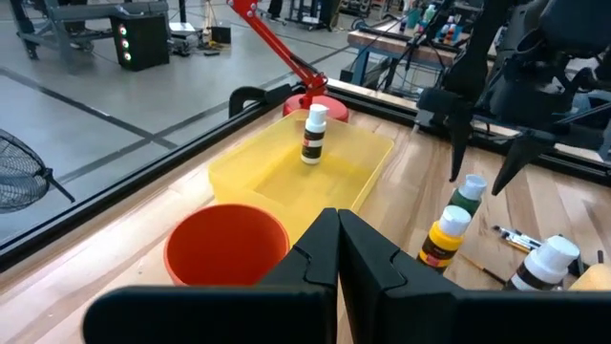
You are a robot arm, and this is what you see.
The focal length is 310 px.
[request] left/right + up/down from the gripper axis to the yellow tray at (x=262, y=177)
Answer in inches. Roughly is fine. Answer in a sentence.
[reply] Aligning the claw with the yellow tray at (x=262, y=177) in the gripper's own frame takes 3 in to the left and 5 in down.
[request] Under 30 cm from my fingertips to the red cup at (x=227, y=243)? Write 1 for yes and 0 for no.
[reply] 1
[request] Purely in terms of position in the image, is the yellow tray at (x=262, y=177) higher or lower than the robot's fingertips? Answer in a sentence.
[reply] The yellow tray at (x=262, y=177) is higher in the image.
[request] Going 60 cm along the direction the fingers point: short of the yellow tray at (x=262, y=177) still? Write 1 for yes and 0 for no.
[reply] 0
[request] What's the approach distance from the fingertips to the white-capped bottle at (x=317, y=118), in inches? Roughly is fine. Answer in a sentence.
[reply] In the gripper's forward direction, the gap from the tips to the white-capped bottle at (x=317, y=118) measures 16 in.
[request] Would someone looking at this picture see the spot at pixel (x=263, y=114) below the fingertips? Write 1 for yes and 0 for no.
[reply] 0.
